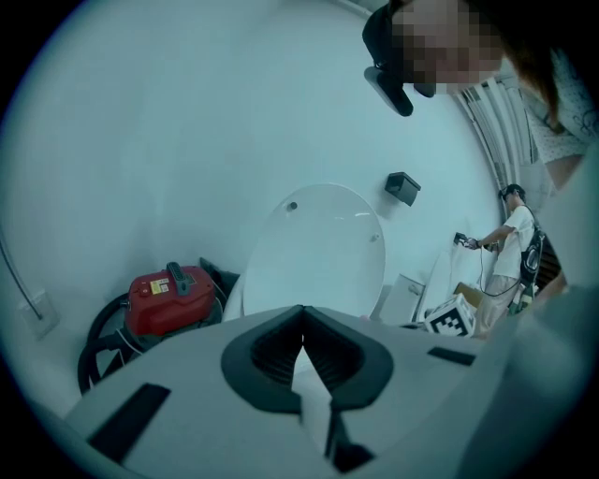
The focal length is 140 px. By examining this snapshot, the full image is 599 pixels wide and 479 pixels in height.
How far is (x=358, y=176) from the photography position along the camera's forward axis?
2.128ft

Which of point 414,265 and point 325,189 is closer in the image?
point 325,189

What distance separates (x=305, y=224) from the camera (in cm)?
32.0

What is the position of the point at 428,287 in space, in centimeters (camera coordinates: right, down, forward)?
(62.6, 24.7, 54.2)

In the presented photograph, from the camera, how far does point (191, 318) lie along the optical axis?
303 millimetres

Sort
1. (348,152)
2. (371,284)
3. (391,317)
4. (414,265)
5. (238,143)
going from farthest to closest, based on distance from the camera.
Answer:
(414,265) > (391,317) > (348,152) > (238,143) > (371,284)

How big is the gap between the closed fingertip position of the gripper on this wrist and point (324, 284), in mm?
253

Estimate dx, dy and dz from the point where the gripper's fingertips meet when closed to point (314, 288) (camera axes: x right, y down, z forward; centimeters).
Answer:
(2.2, 7.3, 22.9)

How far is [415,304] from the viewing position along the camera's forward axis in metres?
0.57

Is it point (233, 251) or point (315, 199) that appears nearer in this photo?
point (315, 199)

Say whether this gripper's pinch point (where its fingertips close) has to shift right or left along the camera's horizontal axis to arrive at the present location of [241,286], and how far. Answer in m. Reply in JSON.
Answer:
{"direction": "left", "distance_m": 0.136}

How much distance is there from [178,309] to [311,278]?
366 millimetres

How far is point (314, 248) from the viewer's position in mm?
333

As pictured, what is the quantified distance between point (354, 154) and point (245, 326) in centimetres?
77.1

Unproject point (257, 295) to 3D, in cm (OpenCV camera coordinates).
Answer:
(-9.4, 12.3, 28.3)

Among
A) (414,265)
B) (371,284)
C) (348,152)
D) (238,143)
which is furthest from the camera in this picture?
(414,265)

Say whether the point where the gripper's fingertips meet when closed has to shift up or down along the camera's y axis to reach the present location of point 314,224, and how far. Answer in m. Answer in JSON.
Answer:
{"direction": "up", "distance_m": 0.086}

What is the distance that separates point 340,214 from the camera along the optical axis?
13.62 inches

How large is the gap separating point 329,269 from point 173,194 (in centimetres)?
73.2

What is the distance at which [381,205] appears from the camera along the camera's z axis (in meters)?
0.71

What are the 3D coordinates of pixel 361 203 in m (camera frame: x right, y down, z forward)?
(0.160, -0.093, 0.357)

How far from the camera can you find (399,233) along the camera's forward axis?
784 mm

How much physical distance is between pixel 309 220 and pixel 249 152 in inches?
18.00

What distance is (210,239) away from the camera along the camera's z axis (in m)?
0.59

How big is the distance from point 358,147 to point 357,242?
1.781ft

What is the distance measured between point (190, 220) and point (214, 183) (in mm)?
204

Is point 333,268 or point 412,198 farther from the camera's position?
point 412,198
